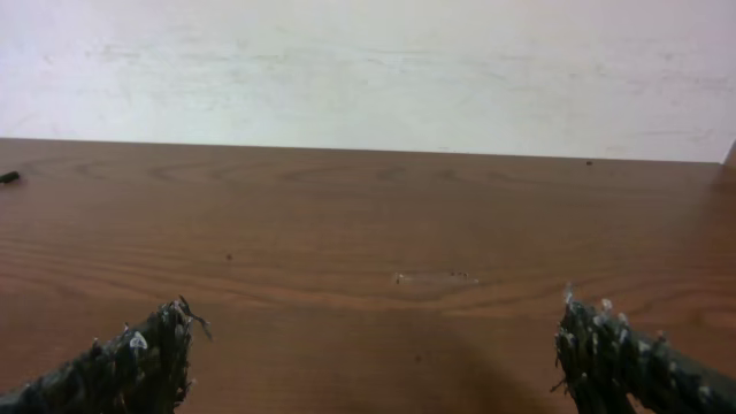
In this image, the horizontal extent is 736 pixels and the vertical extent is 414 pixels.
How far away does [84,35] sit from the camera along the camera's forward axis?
0.548m

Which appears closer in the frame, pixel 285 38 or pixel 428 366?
pixel 428 366

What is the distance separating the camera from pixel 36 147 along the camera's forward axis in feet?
1.972

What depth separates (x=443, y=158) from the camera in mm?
598

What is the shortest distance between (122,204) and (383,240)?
32.7 centimetres

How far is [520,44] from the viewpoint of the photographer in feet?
1.723

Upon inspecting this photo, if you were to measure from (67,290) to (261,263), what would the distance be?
17.1 cm

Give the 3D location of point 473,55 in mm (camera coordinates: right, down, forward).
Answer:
(157, -215, 535)

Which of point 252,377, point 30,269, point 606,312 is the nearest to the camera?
point 252,377

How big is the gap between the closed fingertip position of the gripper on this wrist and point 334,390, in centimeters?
19.0

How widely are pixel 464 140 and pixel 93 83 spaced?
1.944ft

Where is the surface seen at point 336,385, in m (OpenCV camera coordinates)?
(-0.020, 0.127, 0.262)

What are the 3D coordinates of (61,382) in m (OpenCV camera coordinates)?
(-0.049, 0.029, 0.060)

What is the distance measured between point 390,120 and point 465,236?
0.250 m

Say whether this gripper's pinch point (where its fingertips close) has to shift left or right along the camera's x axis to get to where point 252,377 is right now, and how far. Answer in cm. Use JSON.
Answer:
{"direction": "left", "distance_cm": 8.0}

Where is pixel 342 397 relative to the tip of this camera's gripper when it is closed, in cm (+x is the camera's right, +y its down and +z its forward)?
(-1.5, 9.7, 16.0)

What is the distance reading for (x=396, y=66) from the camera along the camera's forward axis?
547 millimetres

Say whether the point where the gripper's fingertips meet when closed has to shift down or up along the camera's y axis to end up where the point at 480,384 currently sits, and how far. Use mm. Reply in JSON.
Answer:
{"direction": "down", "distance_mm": 93}

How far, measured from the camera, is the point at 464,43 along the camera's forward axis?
1.733 ft

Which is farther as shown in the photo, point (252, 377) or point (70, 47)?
point (70, 47)

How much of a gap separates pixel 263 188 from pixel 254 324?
0.767ft

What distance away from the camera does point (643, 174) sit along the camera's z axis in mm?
563

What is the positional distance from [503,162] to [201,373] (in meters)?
0.499

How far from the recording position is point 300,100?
0.579 m

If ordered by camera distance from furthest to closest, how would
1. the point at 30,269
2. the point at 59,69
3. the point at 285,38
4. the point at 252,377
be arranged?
the point at 59,69, the point at 285,38, the point at 30,269, the point at 252,377

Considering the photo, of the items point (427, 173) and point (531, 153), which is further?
point (531, 153)

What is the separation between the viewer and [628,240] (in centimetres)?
41.5
